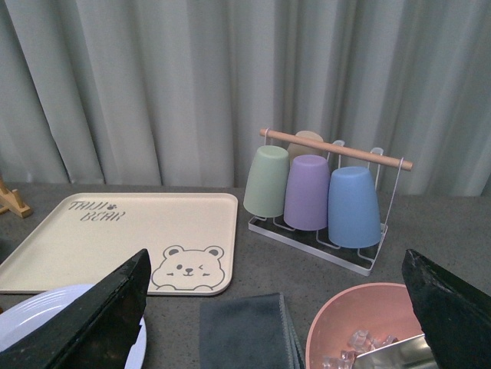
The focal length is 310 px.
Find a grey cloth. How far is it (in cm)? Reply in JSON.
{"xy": [246, 332], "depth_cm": 38.2}
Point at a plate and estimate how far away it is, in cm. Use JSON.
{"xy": [28, 315], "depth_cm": 40.0}
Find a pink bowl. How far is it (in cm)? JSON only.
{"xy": [379, 307], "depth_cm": 34.3}
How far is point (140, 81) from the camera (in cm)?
61.0
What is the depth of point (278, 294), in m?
0.42
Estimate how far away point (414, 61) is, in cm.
60.4
